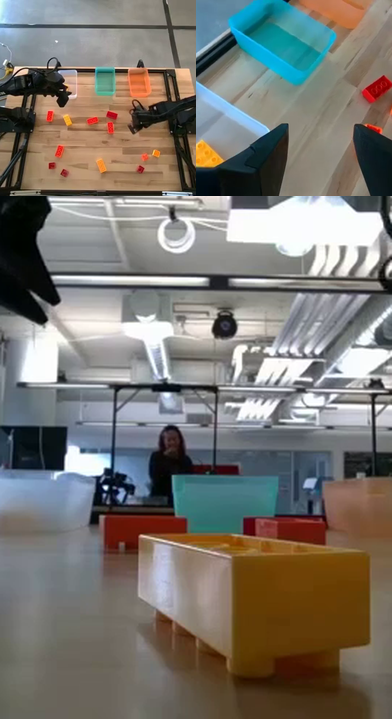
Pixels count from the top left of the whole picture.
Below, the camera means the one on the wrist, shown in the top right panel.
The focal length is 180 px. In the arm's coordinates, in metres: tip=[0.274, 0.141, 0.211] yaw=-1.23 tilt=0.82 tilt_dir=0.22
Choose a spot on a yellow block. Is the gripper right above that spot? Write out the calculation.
Yellow block: pixel (203, 153)
Spot straight below the gripper: (297, 171)
Offset right in the picture ≈ -0.150 m
Offset up in the picture ≈ 0.022 m
Picture right, in the arm's axes = (cos(yaw), sin(yaw)) = (cos(-1.23), sin(-1.23)) = (0.334, -0.942)
Picture up, in the arm's axes = (-sin(yaw), cos(yaw)) = (0.942, 0.334)
Move = offset right × picture right + offset up × picture up = -0.150 × (0.334, -0.942) + 0.022 × (0.942, 0.334) = (-0.029, 0.149) m
New position = tip + move = (0.274, 0.141) + (-0.029, 0.149) = (0.245, 0.290) m
Distance to move = √((-0.029)² + 0.149²) = 0.152 m
Lined up (within 0.02 m)? 0.152 ≥ 0.02, so no
